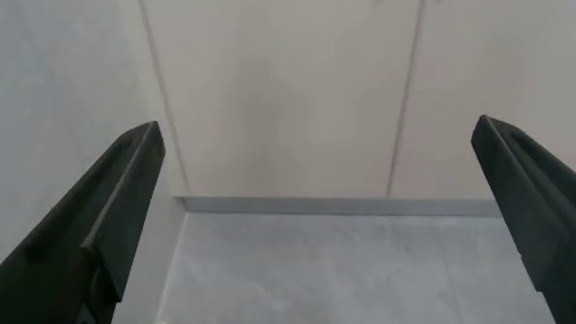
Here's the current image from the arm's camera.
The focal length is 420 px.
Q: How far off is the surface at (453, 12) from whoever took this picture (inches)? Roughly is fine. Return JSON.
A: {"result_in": 23}
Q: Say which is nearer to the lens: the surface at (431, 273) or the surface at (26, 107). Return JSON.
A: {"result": "surface at (26, 107)"}
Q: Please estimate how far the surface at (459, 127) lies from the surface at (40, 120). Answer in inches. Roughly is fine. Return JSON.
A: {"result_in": 25}
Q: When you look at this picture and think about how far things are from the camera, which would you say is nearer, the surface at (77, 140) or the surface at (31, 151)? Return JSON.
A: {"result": "surface at (31, 151)"}
